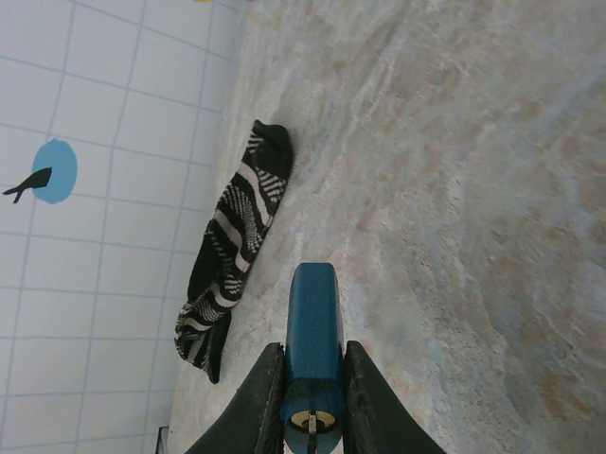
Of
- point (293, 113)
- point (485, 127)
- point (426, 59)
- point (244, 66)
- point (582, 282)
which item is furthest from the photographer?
point (244, 66)

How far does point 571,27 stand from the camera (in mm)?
97

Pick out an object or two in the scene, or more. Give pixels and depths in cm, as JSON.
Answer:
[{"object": "blue padlock", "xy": [312, 312], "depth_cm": 9.1}, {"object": "bare desk", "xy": [473, 236], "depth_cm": 11.5}, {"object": "wall", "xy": [95, 236], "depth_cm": 51.2}, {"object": "striped sock", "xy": [232, 255], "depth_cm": 30.9}]

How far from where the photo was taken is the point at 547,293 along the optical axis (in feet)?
0.304

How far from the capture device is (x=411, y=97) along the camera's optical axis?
0.497 ft

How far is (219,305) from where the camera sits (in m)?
0.319

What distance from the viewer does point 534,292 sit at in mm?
96

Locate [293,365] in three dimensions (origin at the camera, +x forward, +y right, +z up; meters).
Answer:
(0.082, -0.003, -0.031)

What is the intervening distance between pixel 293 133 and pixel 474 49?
15.2 cm

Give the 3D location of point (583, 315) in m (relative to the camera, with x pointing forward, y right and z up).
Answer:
(0.085, 0.064, -0.020)

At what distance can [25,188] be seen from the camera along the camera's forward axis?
47.4 cm

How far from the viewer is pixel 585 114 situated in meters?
0.091

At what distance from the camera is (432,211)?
132mm

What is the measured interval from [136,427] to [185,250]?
0.275 m

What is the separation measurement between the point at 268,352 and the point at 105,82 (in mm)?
549

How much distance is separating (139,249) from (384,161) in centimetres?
47.2

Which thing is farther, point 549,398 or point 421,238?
point 421,238

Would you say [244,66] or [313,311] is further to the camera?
[244,66]
